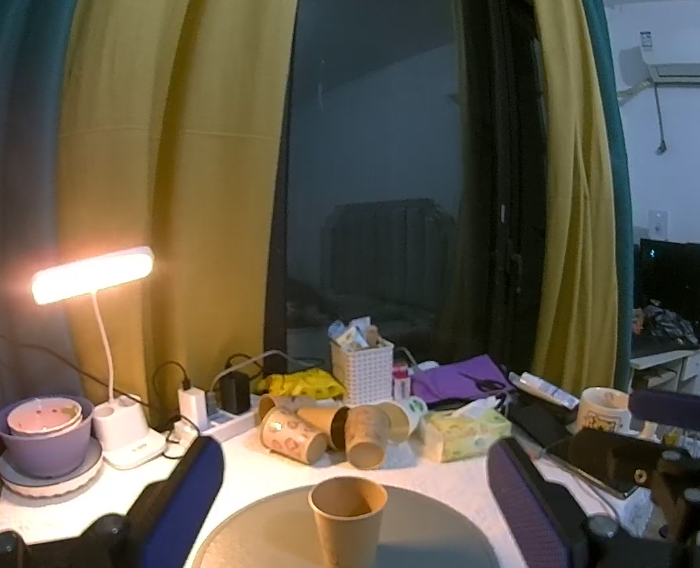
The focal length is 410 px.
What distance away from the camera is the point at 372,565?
33.3 cm

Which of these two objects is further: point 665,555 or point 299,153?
point 299,153

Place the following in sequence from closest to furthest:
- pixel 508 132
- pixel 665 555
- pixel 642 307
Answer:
pixel 665 555
pixel 508 132
pixel 642 307

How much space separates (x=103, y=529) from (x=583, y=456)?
0.168m

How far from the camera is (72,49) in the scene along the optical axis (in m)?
0.406

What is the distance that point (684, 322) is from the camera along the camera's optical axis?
1.376 metres

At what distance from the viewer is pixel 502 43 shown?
47.68 inches

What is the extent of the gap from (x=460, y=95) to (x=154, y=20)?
3.769 ft

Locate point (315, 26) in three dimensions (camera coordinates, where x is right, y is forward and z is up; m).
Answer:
(-0.092, 0.918, 0.692)

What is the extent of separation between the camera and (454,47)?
128.0cm

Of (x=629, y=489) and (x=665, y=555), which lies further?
(x=629, y=489)

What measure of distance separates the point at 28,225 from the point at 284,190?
476mm

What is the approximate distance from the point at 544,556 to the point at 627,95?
261.7cm

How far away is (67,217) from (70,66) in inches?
8.86

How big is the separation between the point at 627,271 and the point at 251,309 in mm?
1181

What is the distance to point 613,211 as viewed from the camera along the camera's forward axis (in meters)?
1.141

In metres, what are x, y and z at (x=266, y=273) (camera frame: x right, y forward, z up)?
(-0.146, 0.705, 0.021)

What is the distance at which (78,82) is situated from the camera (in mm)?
426

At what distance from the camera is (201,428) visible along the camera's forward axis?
588 millimetres

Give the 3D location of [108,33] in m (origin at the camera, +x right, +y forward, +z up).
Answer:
(-0.344, 0.426, 0.380)

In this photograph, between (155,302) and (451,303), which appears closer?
(155,302)

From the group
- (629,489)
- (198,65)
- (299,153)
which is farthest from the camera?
(299,153)

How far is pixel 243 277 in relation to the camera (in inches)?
26.61
